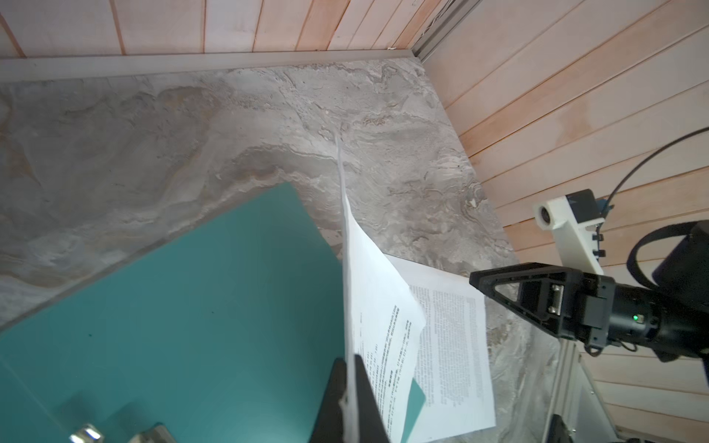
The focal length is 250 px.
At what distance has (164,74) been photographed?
9.65 inches

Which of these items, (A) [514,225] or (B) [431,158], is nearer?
(B) [431,158]

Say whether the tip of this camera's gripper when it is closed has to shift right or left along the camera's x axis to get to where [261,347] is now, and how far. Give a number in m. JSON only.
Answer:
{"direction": "left", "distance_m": 0.079}

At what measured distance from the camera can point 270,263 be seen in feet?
0.835

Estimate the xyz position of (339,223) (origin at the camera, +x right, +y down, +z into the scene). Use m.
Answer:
(-0.011, -0.005, 0.316)

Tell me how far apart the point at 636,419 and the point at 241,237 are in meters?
0.967

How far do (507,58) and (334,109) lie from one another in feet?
1.302

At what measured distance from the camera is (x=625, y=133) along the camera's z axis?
0.436 meters

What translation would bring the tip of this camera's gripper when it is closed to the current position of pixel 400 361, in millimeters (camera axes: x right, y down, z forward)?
(50, 67, 139)

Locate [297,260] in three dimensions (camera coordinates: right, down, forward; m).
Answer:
(-0.055, 0.034, 0.271)

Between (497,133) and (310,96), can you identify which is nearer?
(310,96)

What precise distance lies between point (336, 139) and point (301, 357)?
258mm

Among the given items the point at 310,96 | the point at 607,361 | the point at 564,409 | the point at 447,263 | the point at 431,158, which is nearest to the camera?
the point at 310,96

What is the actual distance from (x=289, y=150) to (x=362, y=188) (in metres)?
0.112

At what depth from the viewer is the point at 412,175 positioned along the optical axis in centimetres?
42.7

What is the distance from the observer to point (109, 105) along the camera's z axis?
0.214 m

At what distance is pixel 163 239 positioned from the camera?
0.692 feet

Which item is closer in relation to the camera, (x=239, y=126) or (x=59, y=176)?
(x=59, y=176)

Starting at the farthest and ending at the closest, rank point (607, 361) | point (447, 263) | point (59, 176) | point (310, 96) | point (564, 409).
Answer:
1. point (607, 361)
2. point (564, 409)
3. point (447, 263)
4. point (310, 96)
5. point (59, 176)

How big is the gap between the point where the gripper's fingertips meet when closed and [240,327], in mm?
166

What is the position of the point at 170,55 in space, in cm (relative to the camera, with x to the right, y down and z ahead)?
(-18.8, -17.2, 26.3)

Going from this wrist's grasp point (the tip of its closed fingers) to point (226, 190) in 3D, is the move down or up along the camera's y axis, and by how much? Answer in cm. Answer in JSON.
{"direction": "up", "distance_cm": 8.6}

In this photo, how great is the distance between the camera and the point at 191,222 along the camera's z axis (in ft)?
0.740

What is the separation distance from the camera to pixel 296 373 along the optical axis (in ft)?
0.792

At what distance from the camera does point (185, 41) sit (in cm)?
26.9

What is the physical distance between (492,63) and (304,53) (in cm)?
40.1

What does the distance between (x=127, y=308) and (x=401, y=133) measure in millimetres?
421
